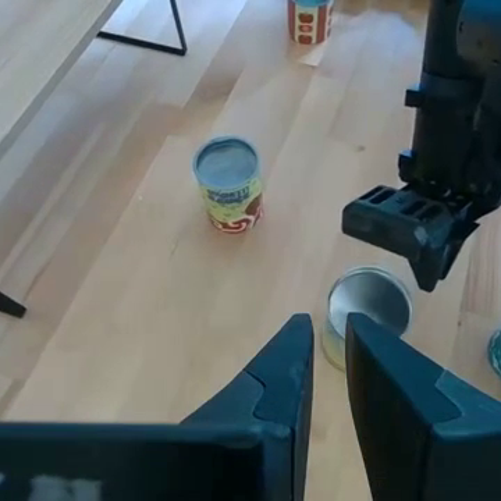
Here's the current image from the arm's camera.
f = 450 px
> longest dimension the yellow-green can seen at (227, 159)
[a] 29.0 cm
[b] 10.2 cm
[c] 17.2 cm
b
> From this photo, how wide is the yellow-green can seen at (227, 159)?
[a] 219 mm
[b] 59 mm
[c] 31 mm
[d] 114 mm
b
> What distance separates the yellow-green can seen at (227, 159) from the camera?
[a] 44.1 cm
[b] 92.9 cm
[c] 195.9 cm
a
